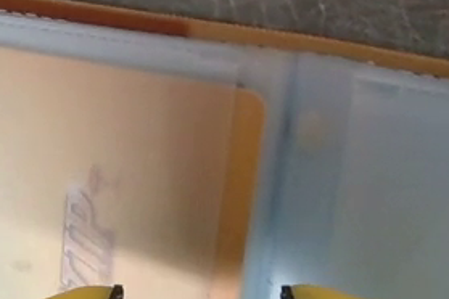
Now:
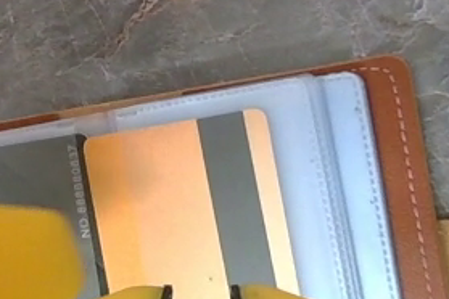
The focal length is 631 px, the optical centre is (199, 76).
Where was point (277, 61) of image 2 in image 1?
out of view
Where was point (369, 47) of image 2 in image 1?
out of view
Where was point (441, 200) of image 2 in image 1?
out of view
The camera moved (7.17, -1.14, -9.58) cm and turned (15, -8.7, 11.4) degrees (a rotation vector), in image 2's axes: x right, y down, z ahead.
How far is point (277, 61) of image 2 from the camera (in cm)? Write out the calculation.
In image 1: out of view, so can't triangulate
Depth by eye ≈ 16.5 cm
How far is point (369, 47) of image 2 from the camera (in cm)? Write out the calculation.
In image 1: out of view, so can't triangulate
Depth by eye ≈ 15.5 cm
